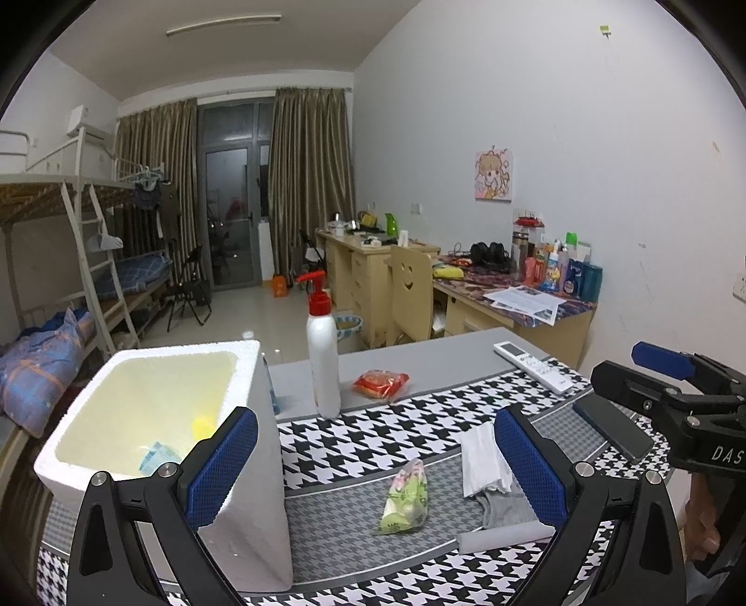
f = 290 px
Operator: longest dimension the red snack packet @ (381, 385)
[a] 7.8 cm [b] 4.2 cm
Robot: a
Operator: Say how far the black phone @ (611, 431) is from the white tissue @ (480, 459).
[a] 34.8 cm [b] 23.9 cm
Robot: b
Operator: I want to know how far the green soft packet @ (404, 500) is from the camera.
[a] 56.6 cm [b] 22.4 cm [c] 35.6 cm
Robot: b
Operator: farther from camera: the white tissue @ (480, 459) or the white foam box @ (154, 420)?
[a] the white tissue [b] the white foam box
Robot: a
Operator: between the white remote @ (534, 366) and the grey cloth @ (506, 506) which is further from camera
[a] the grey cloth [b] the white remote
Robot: b
